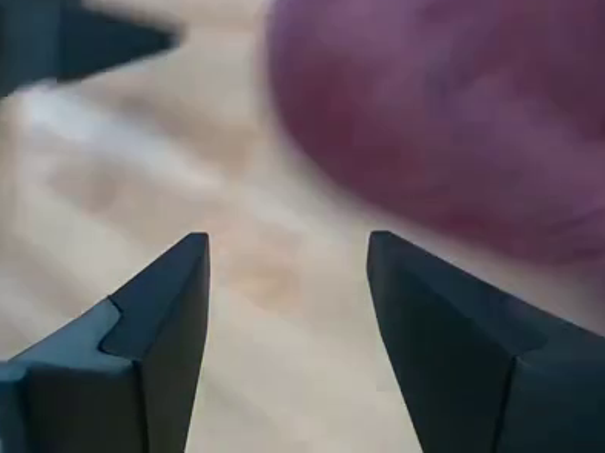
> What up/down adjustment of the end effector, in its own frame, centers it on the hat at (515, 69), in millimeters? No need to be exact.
Offset is 27 millimetres up.
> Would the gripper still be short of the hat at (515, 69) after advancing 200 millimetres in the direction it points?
No
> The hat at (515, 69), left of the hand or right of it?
Right, no doubt.
